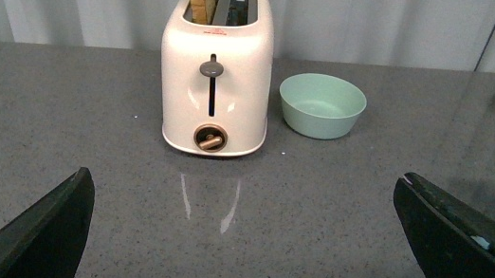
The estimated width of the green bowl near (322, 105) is 0.113 m.
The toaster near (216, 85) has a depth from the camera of 0.408 m.
